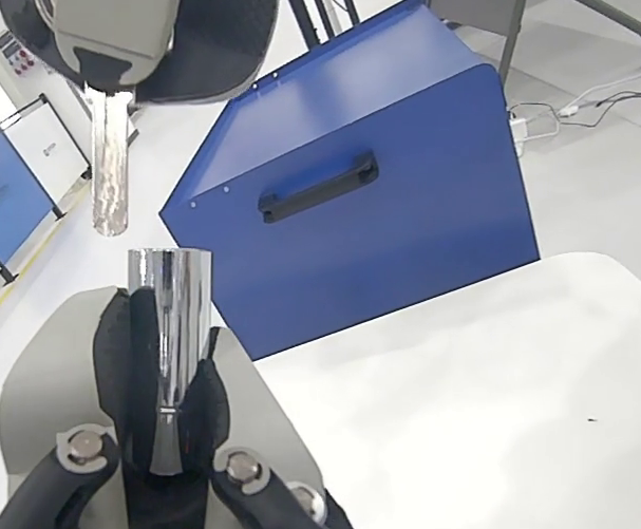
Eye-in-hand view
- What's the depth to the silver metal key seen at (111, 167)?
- 10.3cm.
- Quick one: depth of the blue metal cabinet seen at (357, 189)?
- 65.3cm.
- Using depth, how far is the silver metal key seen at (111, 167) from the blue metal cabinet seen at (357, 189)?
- 56.1cm.
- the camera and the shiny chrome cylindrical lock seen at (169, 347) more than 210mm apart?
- Nope.
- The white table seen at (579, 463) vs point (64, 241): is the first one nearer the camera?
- Yep.
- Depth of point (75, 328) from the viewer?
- 9.4cm.
